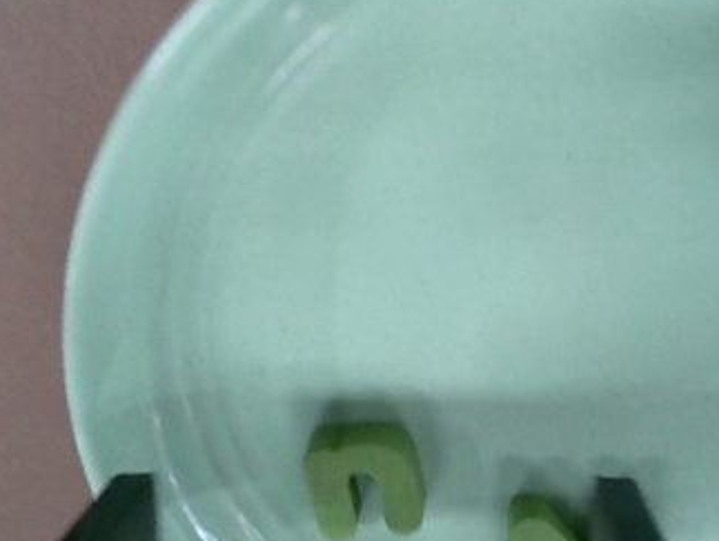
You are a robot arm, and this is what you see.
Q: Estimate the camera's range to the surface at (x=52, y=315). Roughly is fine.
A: 19 centimetres
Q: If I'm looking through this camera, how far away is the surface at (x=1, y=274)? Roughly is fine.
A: 19 centimetres
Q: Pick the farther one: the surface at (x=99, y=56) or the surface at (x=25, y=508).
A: The surface at (x=25, y=508)
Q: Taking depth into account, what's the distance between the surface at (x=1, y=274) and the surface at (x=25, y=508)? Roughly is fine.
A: 6 centimetres
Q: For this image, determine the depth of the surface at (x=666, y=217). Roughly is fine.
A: 16 centimetres
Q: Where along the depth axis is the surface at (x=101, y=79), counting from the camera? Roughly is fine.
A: 17 centimetres
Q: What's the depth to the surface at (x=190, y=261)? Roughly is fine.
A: 17 centimetres
